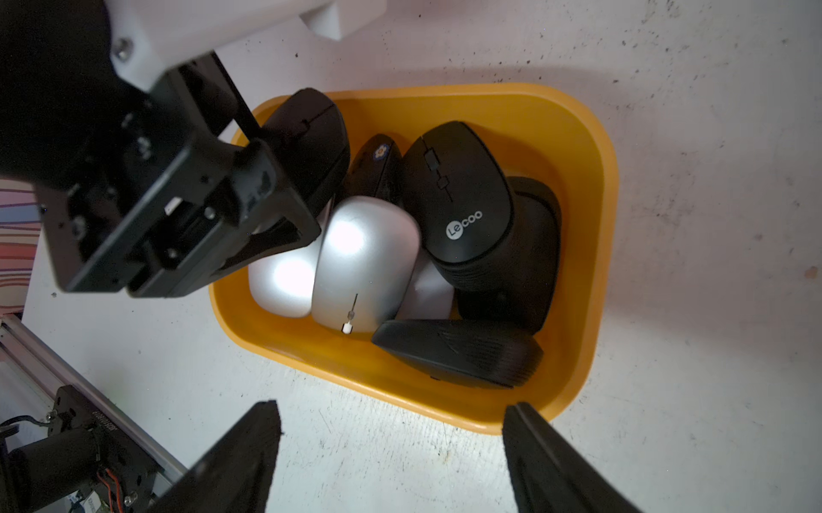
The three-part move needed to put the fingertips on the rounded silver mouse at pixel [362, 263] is 2.3 cm to the left, 0.7 cm up and 9.0 cm forward.
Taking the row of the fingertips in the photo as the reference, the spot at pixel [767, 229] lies above it.
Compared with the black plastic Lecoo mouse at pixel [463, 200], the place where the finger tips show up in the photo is lower.
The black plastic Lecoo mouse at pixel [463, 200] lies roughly 10.7 cm from the fingertips.
